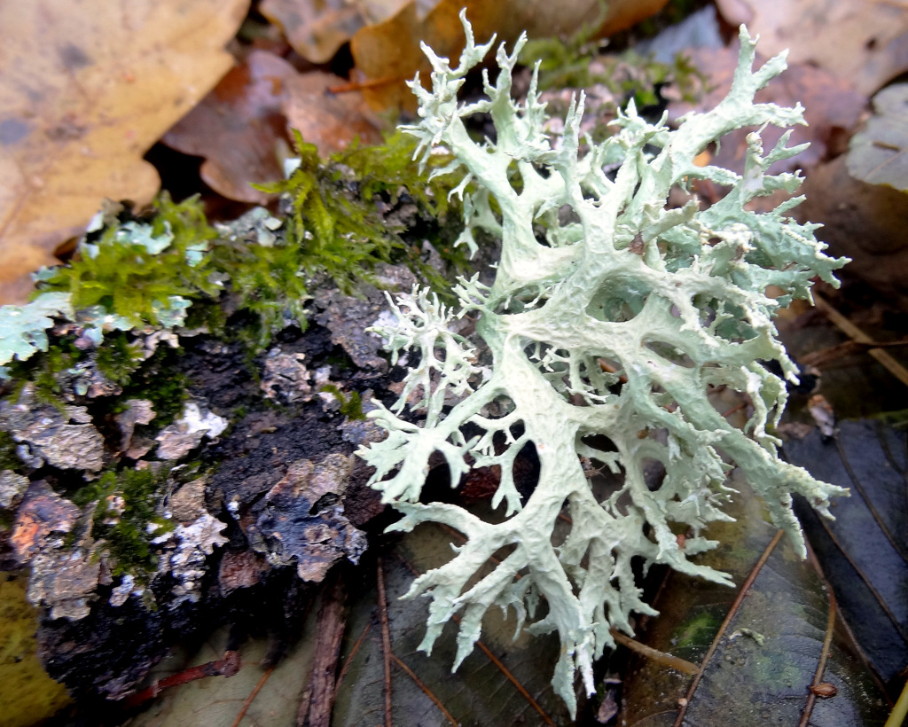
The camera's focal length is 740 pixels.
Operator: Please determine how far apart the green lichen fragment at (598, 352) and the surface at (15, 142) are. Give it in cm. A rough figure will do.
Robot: 7
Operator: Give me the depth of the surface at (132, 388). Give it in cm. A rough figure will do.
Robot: 7
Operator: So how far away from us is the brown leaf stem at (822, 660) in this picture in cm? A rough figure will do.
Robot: 7
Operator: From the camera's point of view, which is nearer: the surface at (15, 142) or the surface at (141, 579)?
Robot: surface at (141, 579)
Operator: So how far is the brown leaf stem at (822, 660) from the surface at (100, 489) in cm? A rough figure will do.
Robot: 7
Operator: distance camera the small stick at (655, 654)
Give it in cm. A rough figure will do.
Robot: 7
